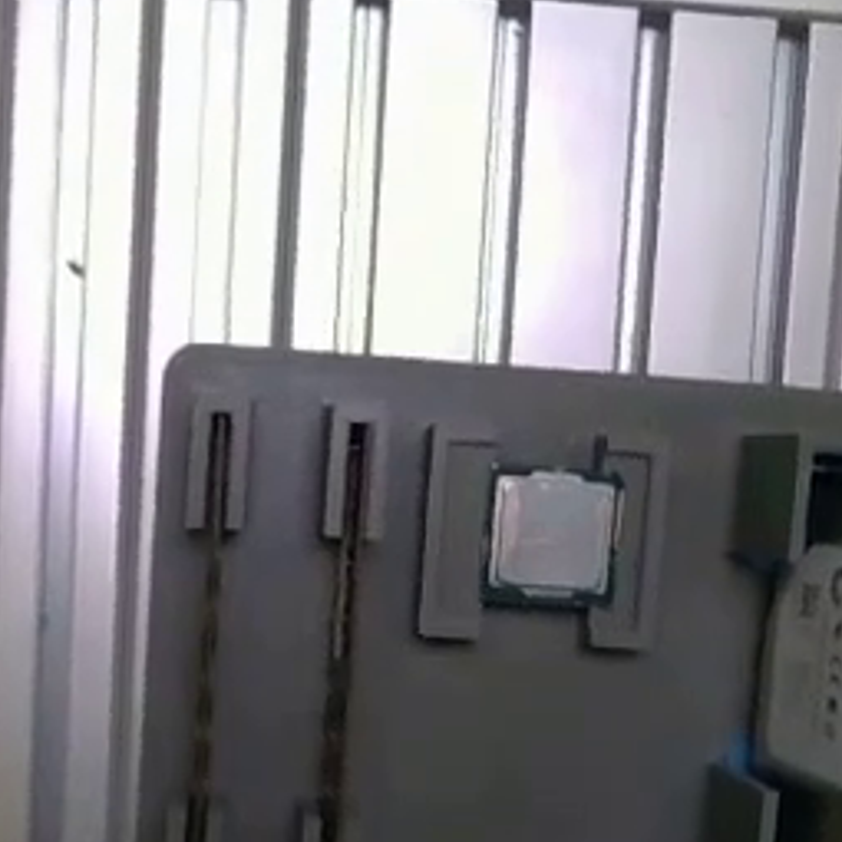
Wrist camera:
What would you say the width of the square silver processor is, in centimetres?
3.4 cm.

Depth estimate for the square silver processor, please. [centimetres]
35.0 cm.

